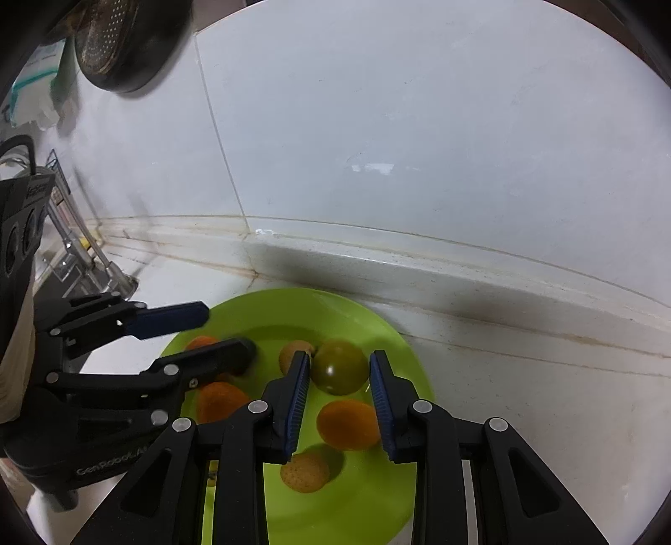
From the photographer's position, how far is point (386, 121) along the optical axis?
12.6 centimetres

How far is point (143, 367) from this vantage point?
0.191m

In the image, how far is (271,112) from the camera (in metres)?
0.141

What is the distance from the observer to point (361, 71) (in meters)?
0.106

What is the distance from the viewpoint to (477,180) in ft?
0.428

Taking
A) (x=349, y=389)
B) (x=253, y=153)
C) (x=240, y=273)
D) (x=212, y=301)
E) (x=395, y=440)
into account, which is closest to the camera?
(x=395, y=440)

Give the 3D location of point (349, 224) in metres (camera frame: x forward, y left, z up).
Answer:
(0.195, -0.008, 0.049)

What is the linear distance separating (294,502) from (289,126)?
0.238m

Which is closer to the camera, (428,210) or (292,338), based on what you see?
(428,210)

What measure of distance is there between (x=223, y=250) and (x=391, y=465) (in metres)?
0.247

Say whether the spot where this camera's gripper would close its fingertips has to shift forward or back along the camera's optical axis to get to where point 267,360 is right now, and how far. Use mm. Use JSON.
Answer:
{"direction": "forward", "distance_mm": 56}

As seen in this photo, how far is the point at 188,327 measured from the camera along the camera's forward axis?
0.480 ft

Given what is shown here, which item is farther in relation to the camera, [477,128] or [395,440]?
[477,128]

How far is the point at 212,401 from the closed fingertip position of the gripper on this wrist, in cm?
8.2

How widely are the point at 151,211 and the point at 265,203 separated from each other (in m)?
0.213

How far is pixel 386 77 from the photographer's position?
0.344 ft

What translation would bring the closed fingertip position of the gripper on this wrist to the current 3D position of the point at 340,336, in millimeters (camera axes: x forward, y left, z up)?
(54, 0, 2)

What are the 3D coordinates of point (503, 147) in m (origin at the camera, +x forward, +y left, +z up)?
(0.108, -0.093, 0.080)

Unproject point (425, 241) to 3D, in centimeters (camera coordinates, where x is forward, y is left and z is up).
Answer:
(17.8, -6.2, 3.4)

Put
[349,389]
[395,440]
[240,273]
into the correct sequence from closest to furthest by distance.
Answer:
[395,440] → [349,389] → [240,273]

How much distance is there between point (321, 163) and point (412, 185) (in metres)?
0.062

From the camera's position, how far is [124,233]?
332 millimetres

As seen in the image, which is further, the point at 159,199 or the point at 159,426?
the point at 159,199

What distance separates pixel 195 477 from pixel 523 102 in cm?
20.7

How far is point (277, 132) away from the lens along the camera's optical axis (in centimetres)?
15.2

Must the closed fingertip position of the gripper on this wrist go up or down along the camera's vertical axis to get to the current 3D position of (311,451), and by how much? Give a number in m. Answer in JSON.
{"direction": "down", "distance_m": 0.057}

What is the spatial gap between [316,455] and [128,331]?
0.422 feet
